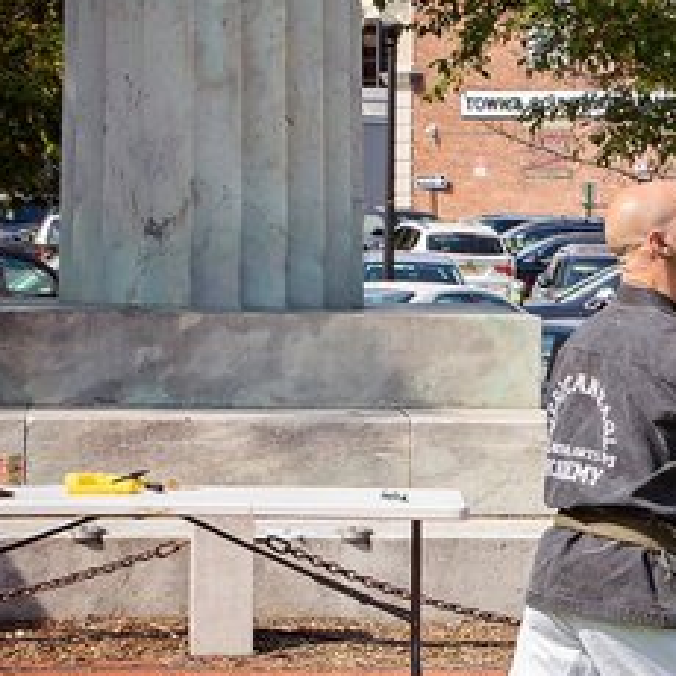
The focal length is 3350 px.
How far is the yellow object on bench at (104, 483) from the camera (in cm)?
1078.1
